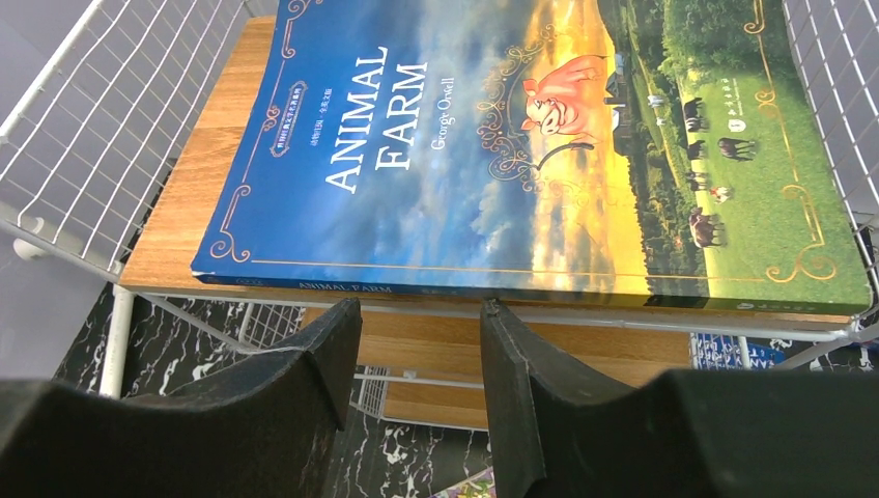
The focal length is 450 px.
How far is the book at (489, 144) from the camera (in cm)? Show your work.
Real size ~ 20.9 cm
Opposite edges: (243, 135), (826, 158)
Apparent size = sqrt((826 - 243)**2 + (158 - 135)**2) = 583 px
Depth = focal length * real size / apparent size = 450 * 20.9 / 583 = 16.1 cm
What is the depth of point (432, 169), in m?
0.163
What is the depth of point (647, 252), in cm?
13.4
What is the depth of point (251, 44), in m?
0.269
